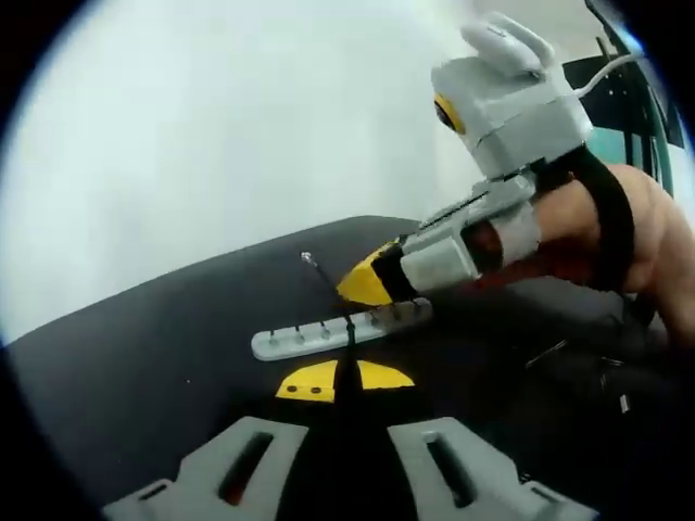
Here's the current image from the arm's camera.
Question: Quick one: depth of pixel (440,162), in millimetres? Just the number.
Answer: 699

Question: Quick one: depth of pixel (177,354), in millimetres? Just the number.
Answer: 123

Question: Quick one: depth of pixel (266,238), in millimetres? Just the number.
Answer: 375

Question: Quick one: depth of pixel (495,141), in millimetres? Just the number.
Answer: 69

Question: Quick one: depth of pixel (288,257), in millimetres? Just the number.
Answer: 294

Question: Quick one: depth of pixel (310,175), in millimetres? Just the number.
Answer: 399

